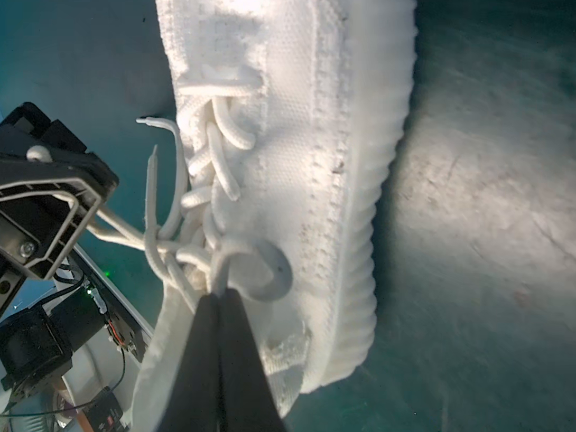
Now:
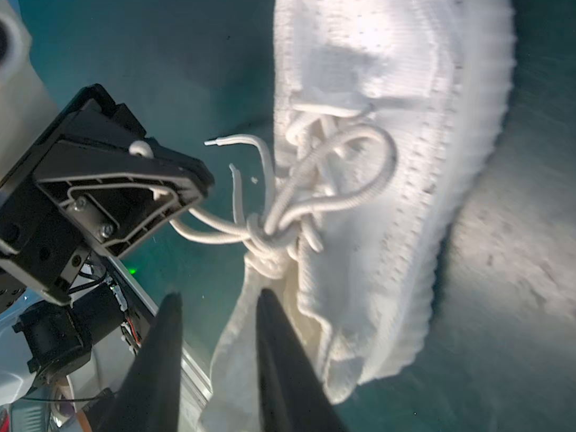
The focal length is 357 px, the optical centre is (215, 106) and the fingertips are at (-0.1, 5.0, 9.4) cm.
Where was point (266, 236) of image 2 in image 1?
[165, 243]
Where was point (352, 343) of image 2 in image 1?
[279, 354]
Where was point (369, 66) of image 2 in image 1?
[256, 32]
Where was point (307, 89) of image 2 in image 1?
[196, 68]
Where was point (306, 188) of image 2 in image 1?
[206, 183]
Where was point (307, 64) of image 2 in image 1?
[194, 39]
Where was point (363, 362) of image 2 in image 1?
[302, 370]
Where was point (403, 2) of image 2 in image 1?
out of view
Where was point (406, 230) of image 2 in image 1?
[323, 219]
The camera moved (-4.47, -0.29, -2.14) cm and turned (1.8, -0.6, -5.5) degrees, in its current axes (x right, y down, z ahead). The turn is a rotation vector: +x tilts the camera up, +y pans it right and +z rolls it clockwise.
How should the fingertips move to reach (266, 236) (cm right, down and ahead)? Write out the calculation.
Match in image 1: (165, 243)
Lens distortion: small
Without the rotation = (165, 243) rotated by (-1.8, 0.6, 5.5) degrees = (155, 250)
Disparity in x = 155 - 266 = -111 px
Pixels from centre = 155 - 215 = -60 px
Depth = (focal length · move right - pixels from centre · move ahead) / disparity = (357 · (-4.47) - (-60) · (-2.14)) / (-111) = (-1595.79 - 128.4) / (-111) = -1724.19 / (-111) = 15.5 cm
Right of the camera ≈ 2.2 cm
Down from the camera ≈ 5.3 cm
Offset = (right, down, depth) - fingertips = (2.2, 5.3, 15.5) - (-0.1, 5.0, 9.4) = (2.3, 0.3, 6.1) cm
Would the fingertips close on that exact spot? no
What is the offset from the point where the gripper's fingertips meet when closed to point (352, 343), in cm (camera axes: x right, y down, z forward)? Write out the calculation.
Match in image 1: (279, 354)
Lens distortion: small
Without the rotation = (279, 354) rotated by (-1.8, 0.6, 5.5) degrees = (259, 377)
Disparity in x = 259 - 352 = -93 px
Pixels from centre = 259 - 215 = 44 px
Depth = (focal length · move right - pixels from centre · move ahead) / disparity = (357 · (-4.47) - 44 · (-2.14)) / (-93) = (-1595.79 - (-94.16)) / (-93) = -1501.63 / (-93) = 16.1 cm
Right of the camera ≈ 6.2 cm
Down from the camera ≈ 10.0 cm
Offset = (right, down, depth) - fingertips = (6.2, 10.0, 16.1) - (-0.1, 5.0, 9.4) = (6.3, 5.0, 6.7) cm
Would the fingertips close on that exact spot? no
